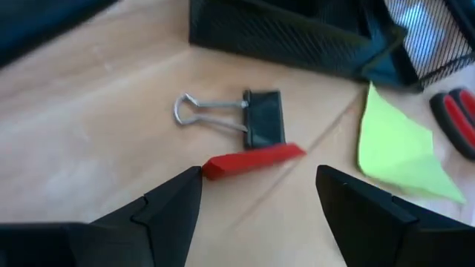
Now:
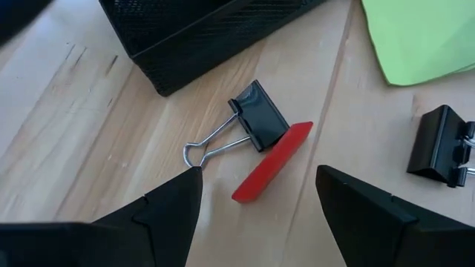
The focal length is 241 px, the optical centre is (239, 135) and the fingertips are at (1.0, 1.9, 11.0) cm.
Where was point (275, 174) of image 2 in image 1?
[247, 172]
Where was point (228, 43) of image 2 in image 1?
[273, 46]
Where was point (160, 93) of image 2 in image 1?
[190, 36]
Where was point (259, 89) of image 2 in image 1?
[277, 100]
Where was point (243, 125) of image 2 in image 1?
[245, 117]
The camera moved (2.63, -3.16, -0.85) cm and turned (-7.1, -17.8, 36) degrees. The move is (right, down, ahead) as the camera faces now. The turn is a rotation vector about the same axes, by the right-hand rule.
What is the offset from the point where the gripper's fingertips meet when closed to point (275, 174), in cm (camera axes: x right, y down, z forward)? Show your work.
In image 1: (247, 172)
Lens distortion: small
Corrected for the turn = (247, 172) rotated by (7.1, 17.8, -36) degrees = (333, 109)
Disparity in y = 109 − 174 = -65 px
Pixels from centre = 109 − 135 = -26 px
Depth = (focal length × move down − pixels from centre × move ahead) ÷ disparity = (241 × (-3.16) − (-26) × (-0.85)) ÷ (-65) = (-761.56 − 22.1) ÷ (-65) = -783.66 ÷ (-65) = 12.1 cm
Right of the camera = (x − centre x) × depth ÷ focal length = (275 − 239) × 12.1 ÷ 241 = 1.8 cm
Down from the camera = (y − centre y) × depth ÷ focal length = (174 − 135) × 12.1 ÷ 241 = 2.0 cm
Offset = (right, down, depth) − fingertips = (1.8, 2.0, 12.1) − (1.0, 1.9, 11.0) = (0.8, 0.1, 1.1) cm
If I closed now, would that point be between the fingertips? maybe
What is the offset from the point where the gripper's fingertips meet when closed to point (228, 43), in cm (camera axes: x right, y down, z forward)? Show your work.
In image 1: (273, 46)
Lens distortion: small
Corrected for the turn = (273, 46) rotated by (7.1, 17.8, -36) degrees = (276, -22)
Disparity in y = -22 − 43 = -65 px
Pixels from centre = -22 − 135 = -157 px
Depth = (focal length × move down − pixels from centre × move ahead) ÷ disparity = (241 × (-3.16) − (-157) × (-0.85)) ÷ (-65) = (-761.56 − 133.45) ÷ (-65) = -895.01 ÷ (-65) = 13.8 cm
Right of the camera = (x − centre x) × depth ÷ focal length = (228 − 239) × 13.8 ÷ 241 = -0.6 cm
Down from the camera = (y − centre y) × depth ÷ focal length = (43 − 135) × 13.8 ÷ 241 = -5.3 cm
Offset = (right, down, depth) − fingertips = (-0.6, -5.3, 13.8) − (1.0, 1.9, 11.0) = (-1.6, -7.2, 2.8) cm
If I closed now, would that point be between the fingertips? no
